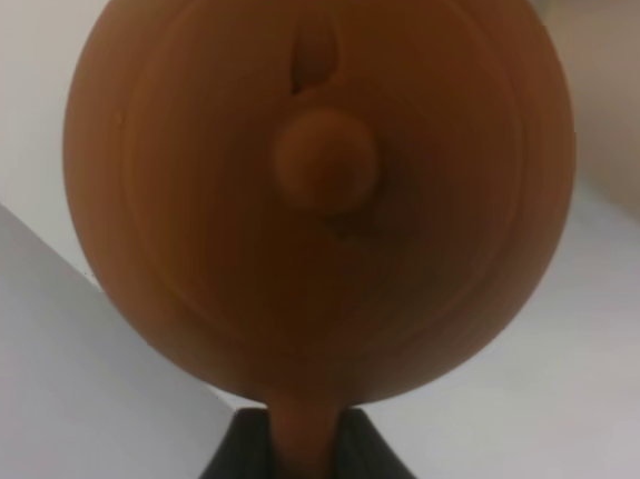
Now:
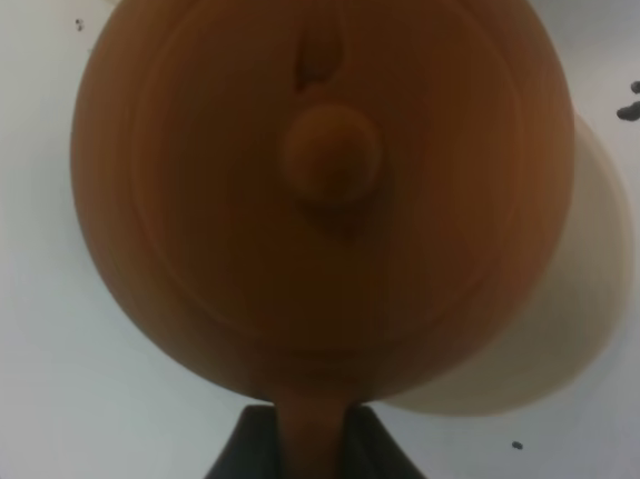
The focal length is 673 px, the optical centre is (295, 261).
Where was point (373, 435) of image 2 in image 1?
on the gripper
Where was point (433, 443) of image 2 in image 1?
out of view
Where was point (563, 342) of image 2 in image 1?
out of view
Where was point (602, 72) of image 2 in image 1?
out of view
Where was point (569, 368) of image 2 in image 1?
out of view
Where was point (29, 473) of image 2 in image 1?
hidden
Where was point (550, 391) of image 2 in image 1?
out of view
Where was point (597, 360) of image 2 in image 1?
out of view
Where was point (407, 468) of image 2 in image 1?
on the gripper
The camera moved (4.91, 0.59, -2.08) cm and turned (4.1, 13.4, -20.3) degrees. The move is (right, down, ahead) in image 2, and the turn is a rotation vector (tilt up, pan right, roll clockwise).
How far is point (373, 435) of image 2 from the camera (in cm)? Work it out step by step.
Same point in image 1: it moves with the camera, so can't triangulate
Depth by eye ≈ 10.6 cm
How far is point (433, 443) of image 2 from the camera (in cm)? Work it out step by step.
Same point in image 1: out of view, so can't triangulate
Depth by eye ≈ 22.6 cm
